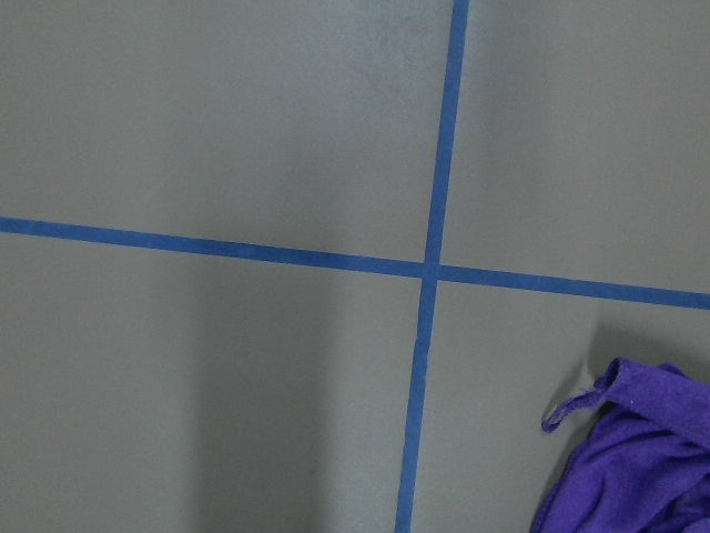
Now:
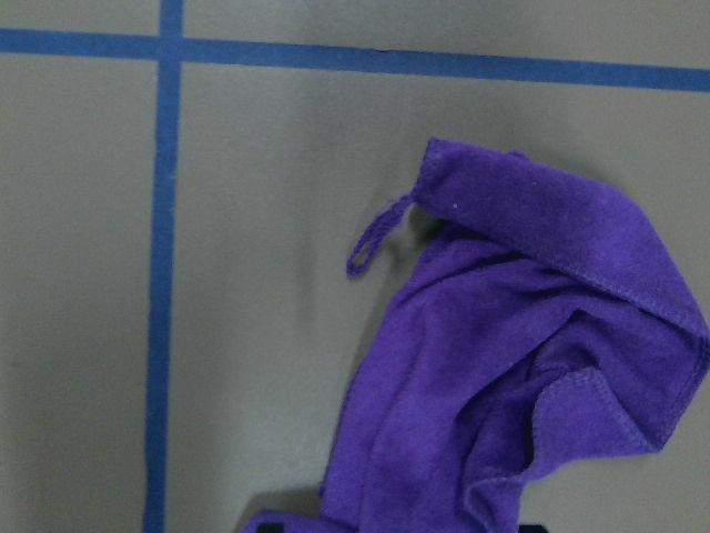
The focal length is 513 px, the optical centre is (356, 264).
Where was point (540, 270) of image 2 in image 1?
[684, 443]
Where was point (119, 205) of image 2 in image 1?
[388, 374]
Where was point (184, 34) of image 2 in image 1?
[440, 262]
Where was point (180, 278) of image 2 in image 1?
[425, 426]
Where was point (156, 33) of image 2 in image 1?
[422, 260]
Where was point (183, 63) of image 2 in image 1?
[439, 281]
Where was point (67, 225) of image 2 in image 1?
[352, 385]
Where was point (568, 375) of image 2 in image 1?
[703, 520]
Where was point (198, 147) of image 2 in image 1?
[444, 337]
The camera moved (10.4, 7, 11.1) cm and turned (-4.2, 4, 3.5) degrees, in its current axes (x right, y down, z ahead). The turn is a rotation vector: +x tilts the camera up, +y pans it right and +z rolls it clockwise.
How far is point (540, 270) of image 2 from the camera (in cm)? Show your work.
Same point in image 1: (684, 443)
Lens distortion: small
Without the rotation = (684, 443) rotated by (4.2, -4, -3.5) degrees = (638, 378)
Shift in y = 378 − 270 = 108 px
Pixels from centre = 378 − 264 = 114 px
Depth = (focal length × move down − pixels from centre × move ahead) ÷ shift = (513 × 7 − 114 × 11.1) ÷ 108 = (3591 − 1265.4) ÷ 108 = 2325.6 ÷ 108 = 21.5 cm
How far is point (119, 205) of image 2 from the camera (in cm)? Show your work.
Same point in image 1: (388, 374)
Lens distortion: small
Without the rotation = (388, 374) rotated by (4.2, -4, -3.5) degrees = (357, 334)
Shift in x = 357 − 119 = 238 px
Pixels from centre = 357 − 356 = 1 px
Depth = (focal length × move right − pixels from centre × move ahead) ÷ shift = (513 × 10.4 − 1 × 11.1) ÷ 238 = (5335.2 − 11.1) ÷ 238 = 5324.1 ÷ 238 = 22.4 cm
